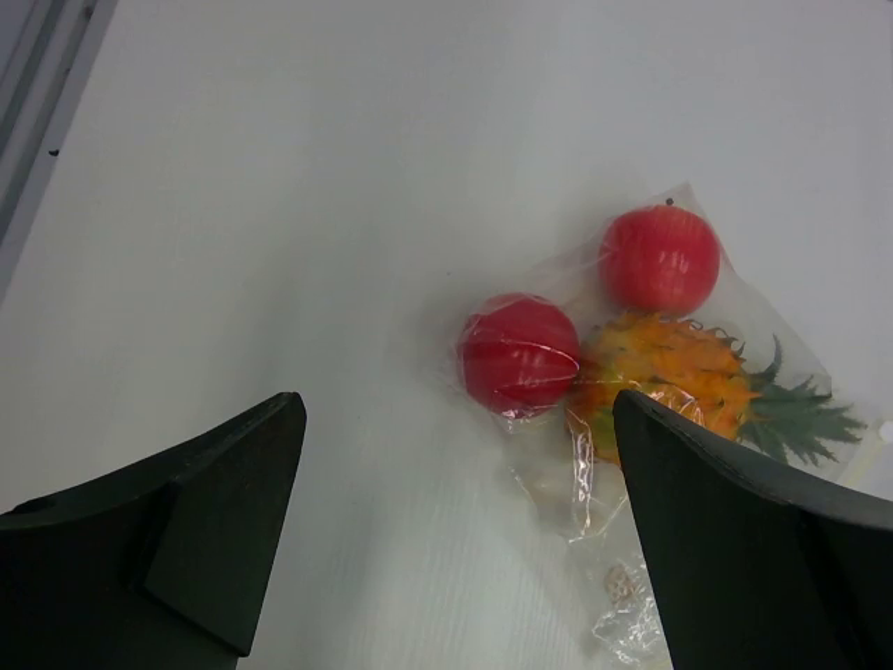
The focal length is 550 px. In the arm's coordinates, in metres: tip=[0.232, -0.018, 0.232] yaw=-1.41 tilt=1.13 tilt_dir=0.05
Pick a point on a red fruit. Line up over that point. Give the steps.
Red fruit: at (519, 345)
Where the gripper would land: (387, 446)
Error right in the image ≈ 0.065 m
Error up in the image ≈ 0.051 m
Image right, in the arm's axes = (cos(yaw), sin(yaw)) = (cos(-1.41), sin(-1.41)) = (0.160, -0.987)
Image up, in the arm's axes = (-sin(yaw), cos(yaw)) = (0.987, 0.160)
Move = error right * image right + error up * image up = 0.065 * (0.160, -0.987) + 0.051 * (0.987, 0.160) = (0.061, -0.056) m
Goal = tip + move = (0.232, -0.018) + (0.061, -0.056) = (0.293, -0.074) m
Length of the move = sqrt(0.061^2 + (-0.056)^2) = 0.083 m
Already lined up (within 0.02 m)? 0.083 >= 0.02, so no
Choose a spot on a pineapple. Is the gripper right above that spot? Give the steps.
Pineapple: at (680, 363)
Where the gripper would land: (387, 446)
Error right in the image ≈ 0.152 m
Error up in the image ≈ 0.041 m
Image right, in the arm's axes = (cos(yaw), sin(yaw)) = (cos(-1.41), sin(-1.41)) = (0.160, -0.987)
Image up, in the arm's axes = (-sin(yaw), cos(yaw)) = (0.987, 0.160)
Move = error right * image right + error up * image up = 0.152 * (0.160, -0.987) + 0.041 * (0.987, 0.160) = (0.065, -0.143) m
Goal = tip + move = (0.232, -0.018) + (0.065, -0.143) = (0.297, -0.161) m
Length of the move = sqrt(0.065^2 + (-0.143)^2) = 0.157 m
Lined up (within 0.02 m)? 0.157 >= 0.02, so no
